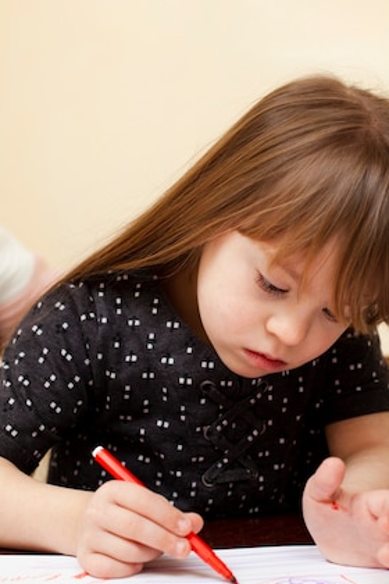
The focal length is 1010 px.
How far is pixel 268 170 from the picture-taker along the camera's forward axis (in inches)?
26.3

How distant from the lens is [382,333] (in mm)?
1315

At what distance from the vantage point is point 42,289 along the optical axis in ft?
3.03

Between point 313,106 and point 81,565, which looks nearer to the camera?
point 81,565

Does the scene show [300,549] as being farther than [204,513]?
No

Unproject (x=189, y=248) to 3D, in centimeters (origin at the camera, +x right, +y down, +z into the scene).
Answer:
(0, -3, 70)

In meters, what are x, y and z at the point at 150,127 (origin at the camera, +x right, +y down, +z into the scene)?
(-0.06, -0.23, 1.41)

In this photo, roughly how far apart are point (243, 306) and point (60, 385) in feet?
0.51

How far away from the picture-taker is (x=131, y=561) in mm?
543

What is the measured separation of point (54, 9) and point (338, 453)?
0.90 metres

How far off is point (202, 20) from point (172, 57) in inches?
2.6

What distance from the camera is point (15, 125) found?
58.4 inches

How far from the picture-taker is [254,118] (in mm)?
714

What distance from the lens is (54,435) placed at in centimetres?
73

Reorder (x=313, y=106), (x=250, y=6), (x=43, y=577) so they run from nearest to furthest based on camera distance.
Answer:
(x=43, y=577) → (x=313, y=106) → (x=250, y=6)

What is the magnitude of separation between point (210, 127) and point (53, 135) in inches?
9.3

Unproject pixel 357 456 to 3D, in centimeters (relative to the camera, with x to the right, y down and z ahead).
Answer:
(12, 12, 75)

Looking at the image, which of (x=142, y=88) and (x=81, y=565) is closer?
(x=81, y=565)

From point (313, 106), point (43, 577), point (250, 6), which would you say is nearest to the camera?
point (43, 577)

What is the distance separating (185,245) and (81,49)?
2.69 feet

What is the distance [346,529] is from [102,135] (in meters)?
0.95

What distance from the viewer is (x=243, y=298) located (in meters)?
0.64

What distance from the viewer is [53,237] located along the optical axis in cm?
146
